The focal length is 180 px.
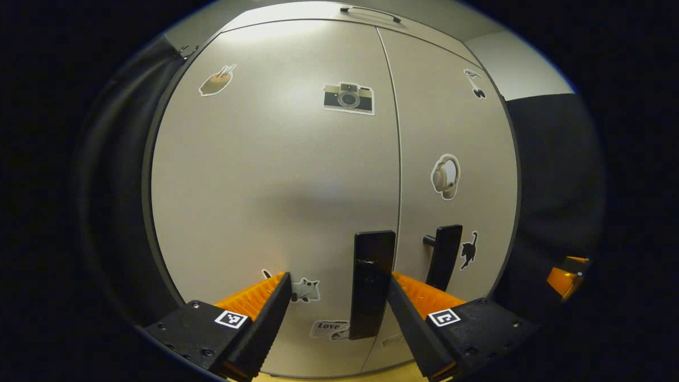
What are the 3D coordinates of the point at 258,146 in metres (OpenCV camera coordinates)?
(-0.062, -0.040, 0.126)

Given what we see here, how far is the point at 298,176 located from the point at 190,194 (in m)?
0.097

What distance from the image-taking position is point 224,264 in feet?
0.396

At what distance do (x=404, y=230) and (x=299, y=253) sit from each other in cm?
9.3

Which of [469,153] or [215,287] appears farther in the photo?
[469,153]

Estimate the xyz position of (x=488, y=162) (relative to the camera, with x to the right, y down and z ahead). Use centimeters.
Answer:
(19.3, -4.4, 17.3)

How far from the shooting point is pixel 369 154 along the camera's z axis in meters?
0.142

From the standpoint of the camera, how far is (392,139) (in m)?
0.146

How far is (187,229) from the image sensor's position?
0.373ft

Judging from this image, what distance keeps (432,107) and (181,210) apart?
0.883ft

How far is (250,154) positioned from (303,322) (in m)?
0.184

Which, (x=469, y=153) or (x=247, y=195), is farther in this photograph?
(x=469, y=153)

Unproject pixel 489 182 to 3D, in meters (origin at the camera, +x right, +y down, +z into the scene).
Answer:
(0.193, -0.014, 0.174)

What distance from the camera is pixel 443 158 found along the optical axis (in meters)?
0.157

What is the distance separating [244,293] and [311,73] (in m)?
0.205

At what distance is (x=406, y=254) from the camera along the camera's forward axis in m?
0.151

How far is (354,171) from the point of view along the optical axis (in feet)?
0.460

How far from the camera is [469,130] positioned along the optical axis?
0.167 meters

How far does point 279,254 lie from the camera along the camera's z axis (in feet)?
0.426

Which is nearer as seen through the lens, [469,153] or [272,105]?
[272,105]

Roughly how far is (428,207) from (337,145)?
0.340 ft
